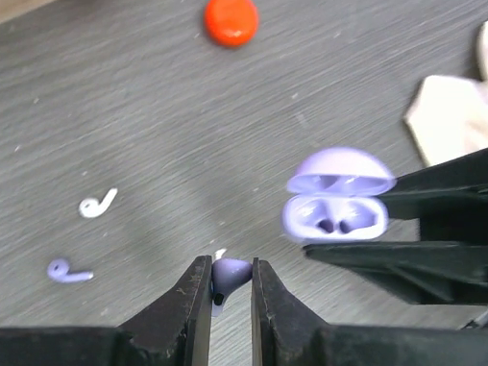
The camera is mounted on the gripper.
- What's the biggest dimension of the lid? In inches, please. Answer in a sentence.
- From one end to the other, the lid is roughly 1.6 in.
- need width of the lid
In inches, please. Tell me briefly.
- The breadth of the lid is about 0.8 in.
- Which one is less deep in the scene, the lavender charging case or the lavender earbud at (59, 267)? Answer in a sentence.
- Looking at the lavender charging case and the lavender earbud at (59, 267), the camera sits closer to the lavender charging case.
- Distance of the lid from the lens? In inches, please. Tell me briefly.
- The lid lies at roughly 6.2 in from the camera.
